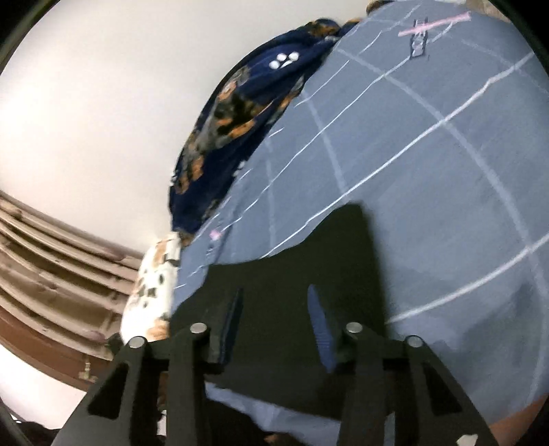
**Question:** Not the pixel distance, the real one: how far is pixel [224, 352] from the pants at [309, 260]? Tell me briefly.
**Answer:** approx 5.8 in

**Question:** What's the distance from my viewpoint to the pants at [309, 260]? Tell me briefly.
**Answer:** Roughly 8.1 in from the viewpoint.

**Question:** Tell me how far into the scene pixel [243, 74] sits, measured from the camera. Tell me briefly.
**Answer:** I'd estimate 15.8 in.

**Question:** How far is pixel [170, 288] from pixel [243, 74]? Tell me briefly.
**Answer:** It's about 32.3 in.

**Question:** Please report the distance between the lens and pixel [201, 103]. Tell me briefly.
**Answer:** Its depth is about 21.0 in.

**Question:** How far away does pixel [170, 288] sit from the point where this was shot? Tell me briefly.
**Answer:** 31.6 in from the camera.

